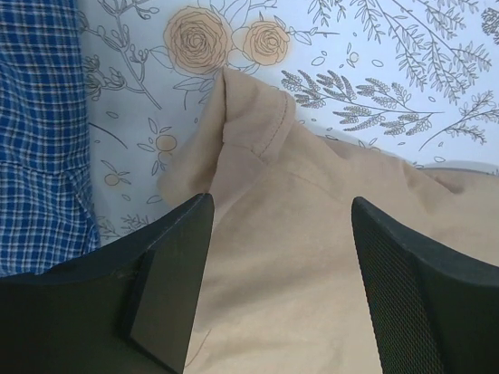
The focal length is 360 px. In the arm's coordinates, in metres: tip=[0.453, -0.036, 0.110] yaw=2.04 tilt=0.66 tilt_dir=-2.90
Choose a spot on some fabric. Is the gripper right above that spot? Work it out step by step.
Fabric: at (47, 222)
Where the gripper would land: (265, 173)
Gap right in the picture ≈ -0.123 m
Gap up in the picture ≈ -0.027 m
Picture right, in the arm's axes = (cos(yaw), sin(yaw)) = (cos(2.04), sin(2.04)) = (-0.452, 0.892)
Picture up, in the arm's axes = (-sin(yaw), cos(yaw)) = (-0.892, -0.452)
Move = gap right * picture right + gap up * picture up = -0.123 * (-0.452, 0.892) + (-0.027) * (-0.892, -0.452) = (0.080, -0.098) m
Target = tip + move = (0.453, -0.036) + (0.080, -0.098) = (0.533, -0.134) m
Distance to move = sqrt(0.080^2 + (-0.098)^2) = 0.127 m
Lined up (within 0.02 m)? 0.127 >= 0.02, so no
